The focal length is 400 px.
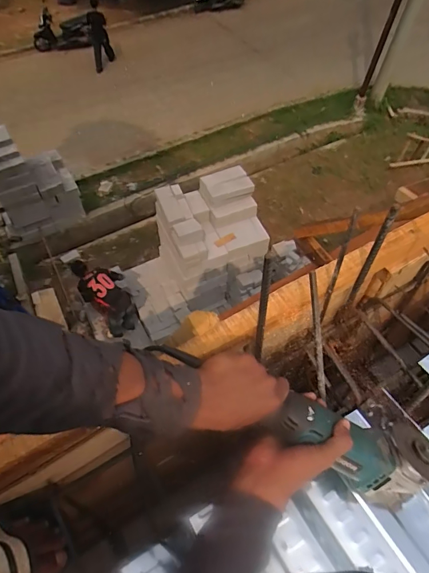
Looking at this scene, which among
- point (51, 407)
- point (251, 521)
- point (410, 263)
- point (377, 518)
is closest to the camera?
point (51, 407)

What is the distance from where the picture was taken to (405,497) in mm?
552

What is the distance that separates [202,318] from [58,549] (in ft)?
1.176

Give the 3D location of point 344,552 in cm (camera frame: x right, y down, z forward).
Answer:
(16.3, 33.3, 50.0)

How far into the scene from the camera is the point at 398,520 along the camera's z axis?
55.1 centimetres

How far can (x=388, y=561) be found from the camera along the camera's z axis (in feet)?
1.621

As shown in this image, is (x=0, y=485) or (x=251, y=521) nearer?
(x=251, y=521)

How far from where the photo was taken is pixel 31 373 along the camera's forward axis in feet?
0.990

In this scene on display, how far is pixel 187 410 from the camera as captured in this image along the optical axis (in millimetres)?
385

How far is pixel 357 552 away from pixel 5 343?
49.2 centimetres

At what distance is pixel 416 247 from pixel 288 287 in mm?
275

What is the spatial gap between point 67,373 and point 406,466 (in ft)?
1.424

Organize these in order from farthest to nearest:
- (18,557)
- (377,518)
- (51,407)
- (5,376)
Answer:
(377,518), (18,557), (51,407), (5,376)

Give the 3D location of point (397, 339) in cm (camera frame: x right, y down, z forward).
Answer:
(50.1, 14.5, 108.8)

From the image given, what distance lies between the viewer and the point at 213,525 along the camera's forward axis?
0.391 metres

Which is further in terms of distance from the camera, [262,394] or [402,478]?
[402,478]

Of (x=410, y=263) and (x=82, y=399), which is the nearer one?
(x=82, y=399)

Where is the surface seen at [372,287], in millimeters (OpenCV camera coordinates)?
(304, 2, 769)

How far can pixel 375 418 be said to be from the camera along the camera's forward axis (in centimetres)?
58.5

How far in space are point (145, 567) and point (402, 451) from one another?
355 mm

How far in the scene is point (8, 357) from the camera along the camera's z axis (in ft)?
0.947

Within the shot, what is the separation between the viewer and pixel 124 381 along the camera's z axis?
1.178 ft

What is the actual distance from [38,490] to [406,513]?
1.694ft
